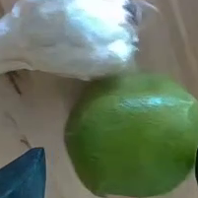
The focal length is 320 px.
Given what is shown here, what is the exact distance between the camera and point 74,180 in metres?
0.155

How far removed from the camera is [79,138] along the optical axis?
0.110 m

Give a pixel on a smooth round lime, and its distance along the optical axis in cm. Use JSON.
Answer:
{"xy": [135, 134], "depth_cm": 10.5}

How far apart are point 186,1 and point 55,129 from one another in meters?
0.078

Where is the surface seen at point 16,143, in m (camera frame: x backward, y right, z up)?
(-0.146, -0.038, -0.020)

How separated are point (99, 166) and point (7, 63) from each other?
2.02 inches

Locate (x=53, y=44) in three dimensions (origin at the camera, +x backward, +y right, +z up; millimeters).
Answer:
(-98, -14, 17)

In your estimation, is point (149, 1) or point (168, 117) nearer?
point (168, 117)

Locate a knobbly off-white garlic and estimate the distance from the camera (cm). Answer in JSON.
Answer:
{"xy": [56, 23], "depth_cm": 9.6}

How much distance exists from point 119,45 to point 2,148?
0.079 meters

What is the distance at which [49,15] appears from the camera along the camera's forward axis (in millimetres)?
96

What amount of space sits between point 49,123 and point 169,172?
59mm

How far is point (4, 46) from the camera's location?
0.113m

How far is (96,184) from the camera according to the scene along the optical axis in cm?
11.2

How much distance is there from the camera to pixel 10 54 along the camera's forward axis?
114mm

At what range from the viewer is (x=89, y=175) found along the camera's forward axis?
112 mm

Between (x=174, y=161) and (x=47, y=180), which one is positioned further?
(x=47, y=180)

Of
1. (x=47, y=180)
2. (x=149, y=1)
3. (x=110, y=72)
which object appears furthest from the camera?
(x=47, y=180)

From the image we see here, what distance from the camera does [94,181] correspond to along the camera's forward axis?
0.368 feet
